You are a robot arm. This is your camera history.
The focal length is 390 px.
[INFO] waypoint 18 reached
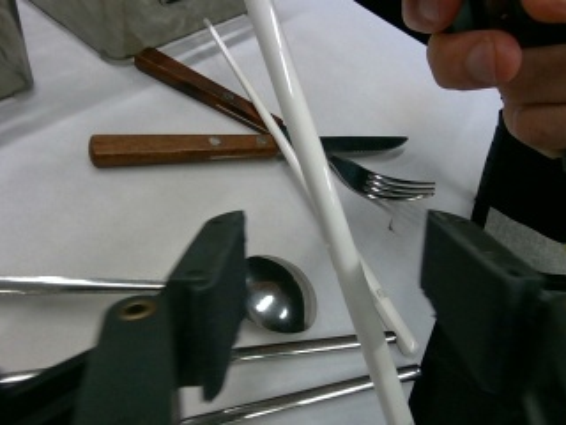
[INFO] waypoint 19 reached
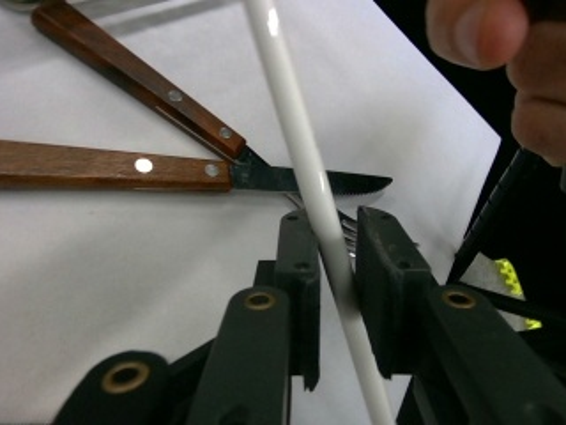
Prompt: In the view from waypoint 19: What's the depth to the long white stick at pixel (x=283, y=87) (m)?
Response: About 0.090 m.

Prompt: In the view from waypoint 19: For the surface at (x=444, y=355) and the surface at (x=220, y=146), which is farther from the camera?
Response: The surface at (x=220, y=146).

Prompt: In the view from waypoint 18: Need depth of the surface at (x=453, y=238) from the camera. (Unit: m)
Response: About 0.088 m.

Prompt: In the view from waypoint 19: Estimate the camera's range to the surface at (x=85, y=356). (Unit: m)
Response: About 0.125 m.

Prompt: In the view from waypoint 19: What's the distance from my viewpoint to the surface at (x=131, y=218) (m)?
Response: About 0.151 m.

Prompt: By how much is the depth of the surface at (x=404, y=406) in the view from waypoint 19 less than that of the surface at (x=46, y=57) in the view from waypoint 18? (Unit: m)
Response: 0.052 m.

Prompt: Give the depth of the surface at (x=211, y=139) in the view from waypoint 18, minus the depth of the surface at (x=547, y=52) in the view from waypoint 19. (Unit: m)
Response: 0.131 m.

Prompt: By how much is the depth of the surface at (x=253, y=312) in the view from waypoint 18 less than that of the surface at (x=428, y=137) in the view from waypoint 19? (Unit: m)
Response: 0.131 m.

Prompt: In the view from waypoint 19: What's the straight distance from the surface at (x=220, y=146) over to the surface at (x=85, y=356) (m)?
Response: About 0.099 m.

